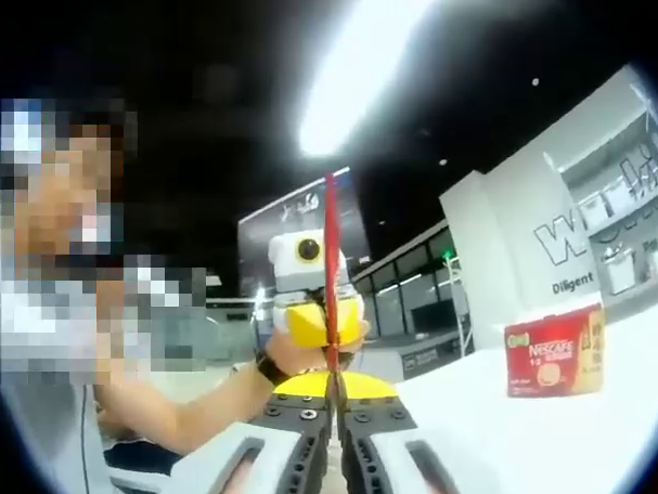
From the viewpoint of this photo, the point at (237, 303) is 15 ft away.
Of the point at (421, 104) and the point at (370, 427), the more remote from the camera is the point at (421, 104).
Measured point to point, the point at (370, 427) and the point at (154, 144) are 9 ft apart.
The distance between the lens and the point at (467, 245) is 8 ft.
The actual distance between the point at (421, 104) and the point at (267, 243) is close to 6 ft.
